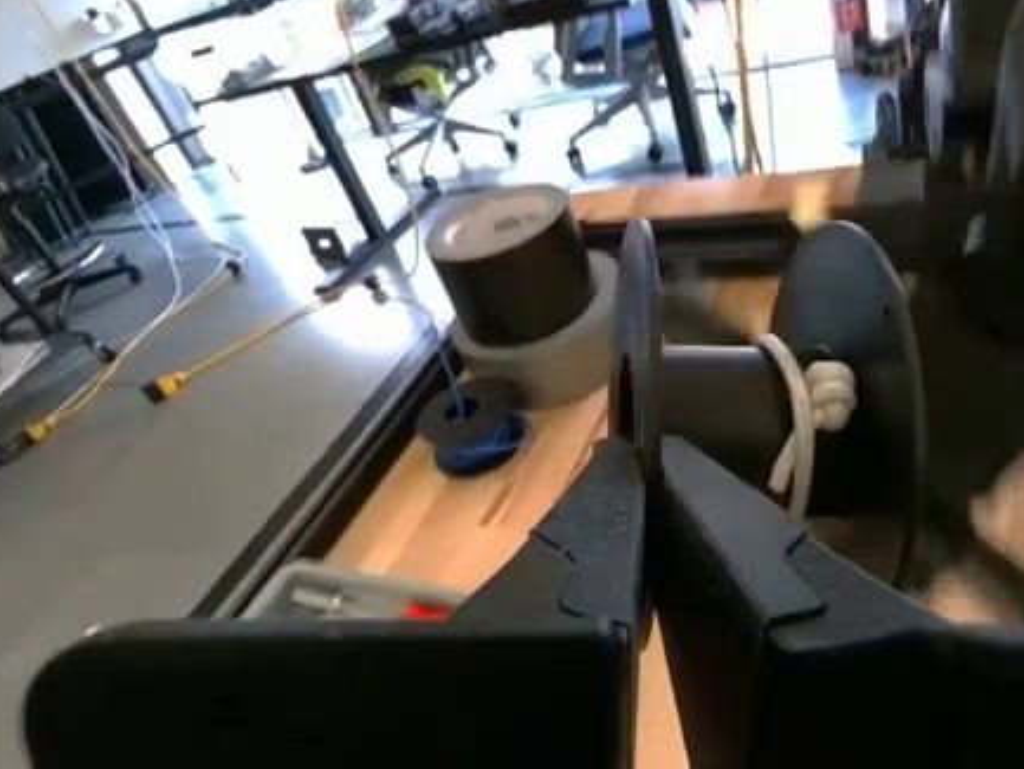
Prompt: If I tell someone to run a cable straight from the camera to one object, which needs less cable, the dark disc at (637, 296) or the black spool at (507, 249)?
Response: the dark disc

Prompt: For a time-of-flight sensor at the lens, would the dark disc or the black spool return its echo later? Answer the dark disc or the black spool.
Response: the black spool

